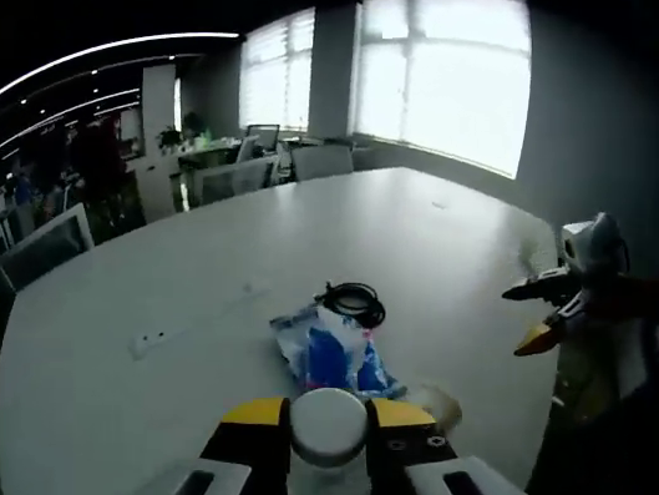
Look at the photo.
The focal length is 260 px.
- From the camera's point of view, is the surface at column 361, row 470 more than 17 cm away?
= Yes
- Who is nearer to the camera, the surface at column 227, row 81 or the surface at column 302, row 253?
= surface at column 302, row 253
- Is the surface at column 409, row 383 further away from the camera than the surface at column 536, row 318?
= No
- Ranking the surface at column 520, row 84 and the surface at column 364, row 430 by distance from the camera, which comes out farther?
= surface at column 520, row 84
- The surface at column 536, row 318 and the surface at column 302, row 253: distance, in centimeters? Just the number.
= 56.6
